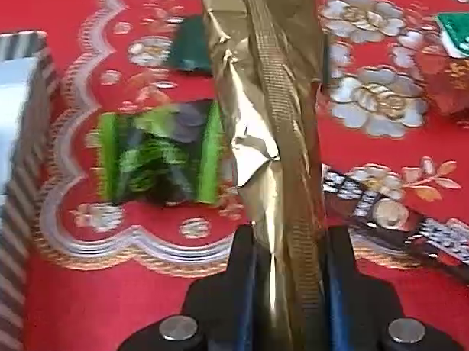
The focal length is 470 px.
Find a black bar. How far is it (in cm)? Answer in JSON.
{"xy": [431, 246], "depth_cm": 20.4}
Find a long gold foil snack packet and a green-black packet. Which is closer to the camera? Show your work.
Long gold foil snack packet: pixel (271, 108), depth: about 11.4 cm
Green-black packet: pixel (160, 158), depth: about 20.0 cm
Comparison: 11.4 < 20.0
Answer: long gold foil snack packet
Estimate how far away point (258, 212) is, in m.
0.103
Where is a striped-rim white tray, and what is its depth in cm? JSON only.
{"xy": [19, 169], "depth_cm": 18.6}
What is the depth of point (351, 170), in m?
0.239
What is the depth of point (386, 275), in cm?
20.4
